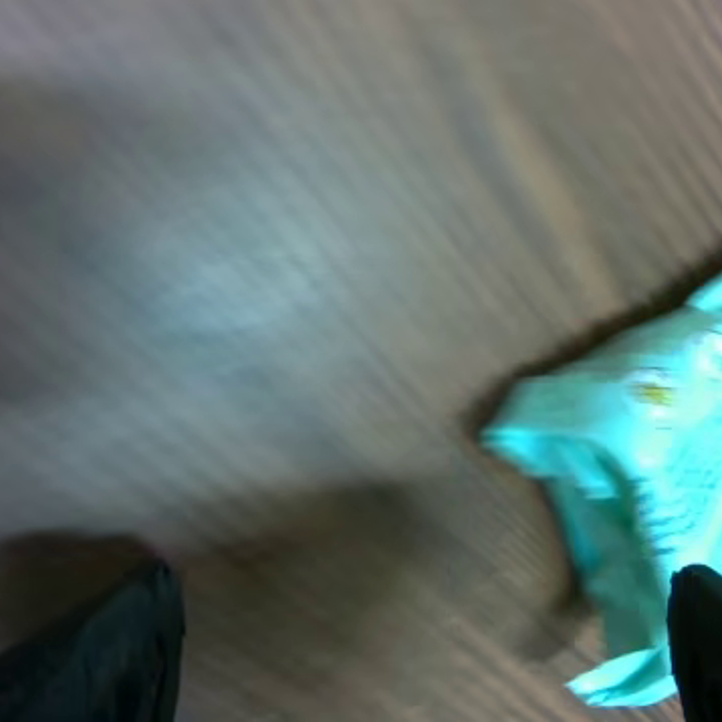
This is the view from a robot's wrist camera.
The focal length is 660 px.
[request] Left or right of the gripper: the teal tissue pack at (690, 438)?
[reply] Right.
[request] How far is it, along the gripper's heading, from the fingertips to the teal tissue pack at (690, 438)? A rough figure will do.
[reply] 0.04 m.
